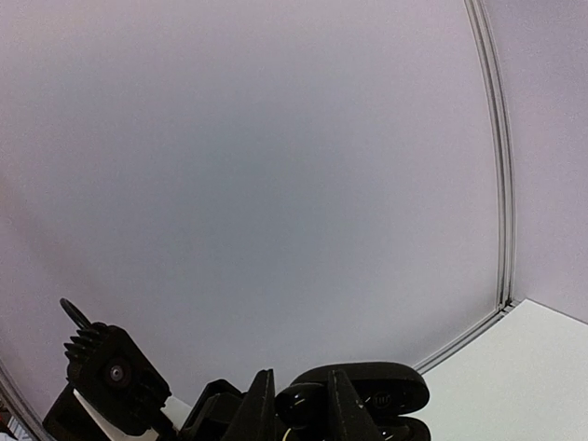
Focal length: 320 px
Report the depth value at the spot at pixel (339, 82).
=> 0.436 m
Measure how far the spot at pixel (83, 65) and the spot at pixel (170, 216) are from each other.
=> 0.237 m
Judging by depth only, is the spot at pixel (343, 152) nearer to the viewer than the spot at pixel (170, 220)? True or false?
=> False
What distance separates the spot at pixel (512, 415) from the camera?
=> 0.357 m
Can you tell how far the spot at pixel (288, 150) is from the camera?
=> 0.430 m
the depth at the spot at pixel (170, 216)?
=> 0.393 m
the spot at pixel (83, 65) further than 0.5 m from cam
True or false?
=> False
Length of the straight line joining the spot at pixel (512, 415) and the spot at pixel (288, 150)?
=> 0.545 m
